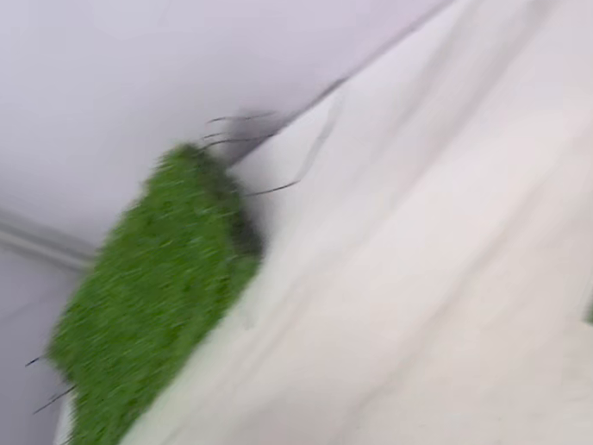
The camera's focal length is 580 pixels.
> Checking: how far is the point at x=34, y=335 from my camera right now?
[A] 33.8 in
[B] 52.2 in
[A] 33.8 in
> Depth reading at the point at x=402, y=259?
[A] 14.4 in
[B] 24.9 in
[A] 14.4 in
> distance from camera to the point at x=13, y=316?
[A] 33.4 in
[B] 21.4 in
[A] 33.4 in
> Calculate the distance from the point at x=53, y=434 to the point at x=402, y=259.
[A] 49.6 in
[B] 95.2 in
[C] 25.8 in
[C] 25.8 in
> Does the point at x=192, y=440 appear closer to the camera than the point at x=580, y=51 in this picture?
[A] No
[B] Yes
[A] No
> is the point at x=331, y=78 behind the point at x=53, y=434 depth-wise
[A] Yes
[B] No
[B] No
> What is the direct line distance between the point at x=580, y=51 and the point at x=331, y=78?
[A] 6.6 in
[B] 10.6 in
[B] 10.6 in
